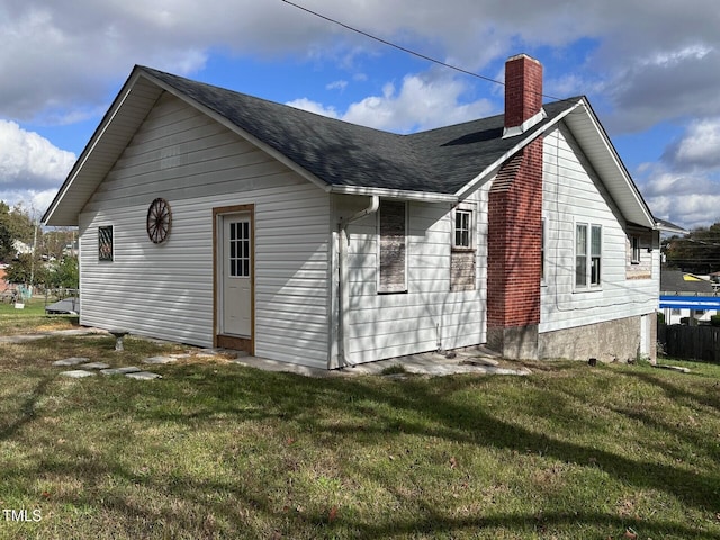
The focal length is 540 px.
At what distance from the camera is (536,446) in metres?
4.67

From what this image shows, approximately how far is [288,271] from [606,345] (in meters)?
10.0

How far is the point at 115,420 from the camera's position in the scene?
16.7 feet

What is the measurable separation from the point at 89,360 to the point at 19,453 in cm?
417

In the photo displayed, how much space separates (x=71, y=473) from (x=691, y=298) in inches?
1154

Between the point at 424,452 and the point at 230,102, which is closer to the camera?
the point at 424,452

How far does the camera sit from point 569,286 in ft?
40.8

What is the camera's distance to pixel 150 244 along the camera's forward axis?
10883 mm

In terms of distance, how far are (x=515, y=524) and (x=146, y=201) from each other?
9742 millimetres

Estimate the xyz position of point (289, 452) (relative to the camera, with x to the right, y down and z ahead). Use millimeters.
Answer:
(-561, 1459, 4344)

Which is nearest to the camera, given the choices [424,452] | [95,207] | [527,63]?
[424,452]

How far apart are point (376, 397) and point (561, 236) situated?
304 inches

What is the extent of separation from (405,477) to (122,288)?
9668mm

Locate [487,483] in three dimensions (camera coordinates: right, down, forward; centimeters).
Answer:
(91, 151, 386)

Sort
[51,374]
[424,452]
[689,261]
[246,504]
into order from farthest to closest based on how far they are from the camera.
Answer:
[689,261] > [51,374] > [424,452] > [246,504]

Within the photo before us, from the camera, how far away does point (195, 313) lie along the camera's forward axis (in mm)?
9891

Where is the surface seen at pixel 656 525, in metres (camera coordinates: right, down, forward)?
(1.80, 1.55, 3.30)

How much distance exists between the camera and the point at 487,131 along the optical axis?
11.9 m

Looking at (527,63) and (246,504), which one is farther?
(527,63)

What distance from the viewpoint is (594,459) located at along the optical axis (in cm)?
438

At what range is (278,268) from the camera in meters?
8.28

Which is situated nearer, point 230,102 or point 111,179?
point 230,102

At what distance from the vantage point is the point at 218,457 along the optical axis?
13.8 feet
